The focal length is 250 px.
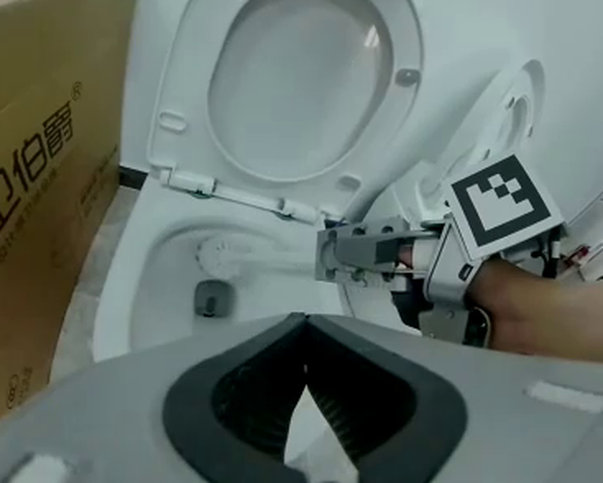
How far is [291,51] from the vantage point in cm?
25.9

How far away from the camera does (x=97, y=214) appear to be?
23.31 inches

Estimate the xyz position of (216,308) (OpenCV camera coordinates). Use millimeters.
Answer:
(-185, 149, 531)

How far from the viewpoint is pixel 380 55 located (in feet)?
0.891

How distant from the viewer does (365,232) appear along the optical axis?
0.243 metres

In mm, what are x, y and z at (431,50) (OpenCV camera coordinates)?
(357, -500, 498)

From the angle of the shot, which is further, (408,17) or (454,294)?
(408,17)

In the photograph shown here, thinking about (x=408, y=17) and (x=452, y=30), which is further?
(x=452, y=30)

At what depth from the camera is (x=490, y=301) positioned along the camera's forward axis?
0.146m

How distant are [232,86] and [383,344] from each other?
0.331 metres

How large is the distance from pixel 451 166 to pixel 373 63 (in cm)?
43.5

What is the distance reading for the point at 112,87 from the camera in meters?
0.422

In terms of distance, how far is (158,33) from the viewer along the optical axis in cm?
39.6

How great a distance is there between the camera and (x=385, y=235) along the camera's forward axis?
20.6 cm

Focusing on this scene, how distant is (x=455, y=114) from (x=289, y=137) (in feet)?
2.170

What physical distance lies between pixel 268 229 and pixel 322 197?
11.5cm

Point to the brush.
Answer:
[217, 258]

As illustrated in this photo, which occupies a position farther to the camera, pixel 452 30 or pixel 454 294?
pixel 452 30
